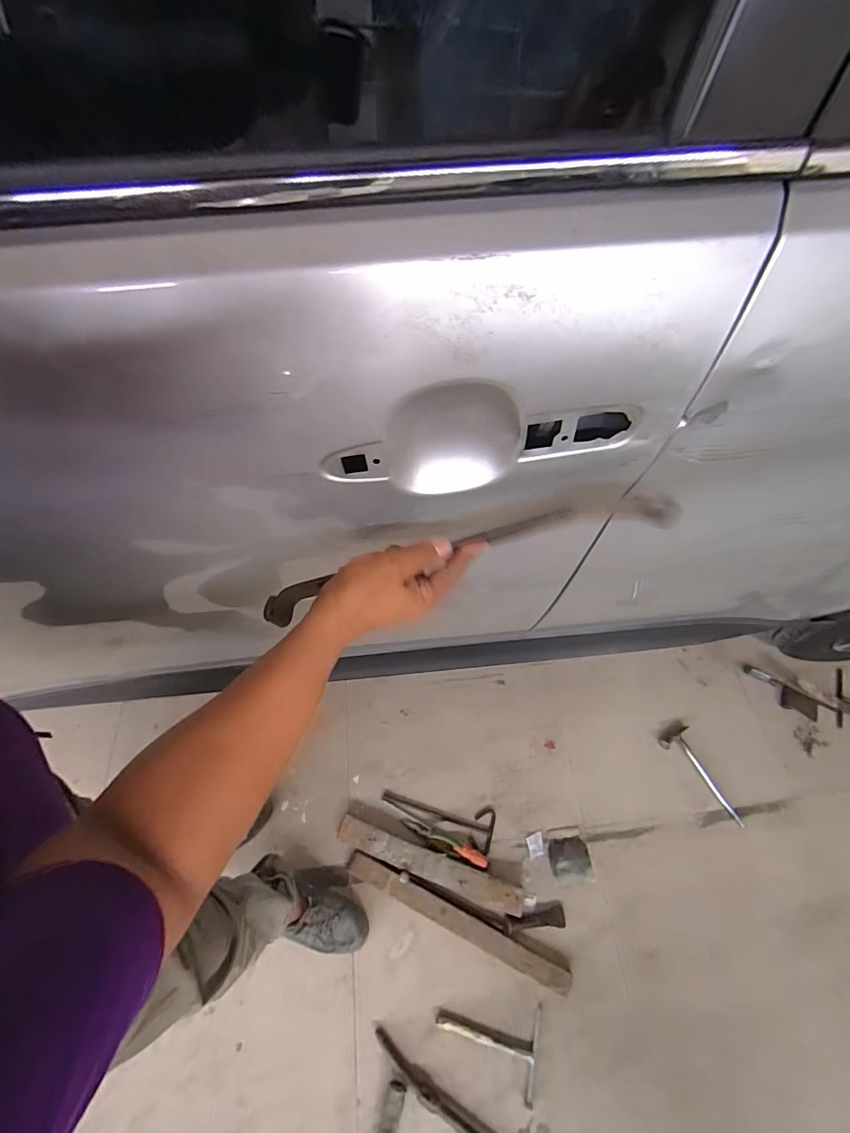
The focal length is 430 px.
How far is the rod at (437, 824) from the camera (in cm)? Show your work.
Edge pixels: (381, 799), (496, 819)
Actual size ≈ 30.1 cm
Size in the image = √((496 − 381)² + (819 − 799)²) = 117 px
Depth = focal length × actual size ÷ size in the image = 430 × 30.1 ÷ 117 = 110.6 cm
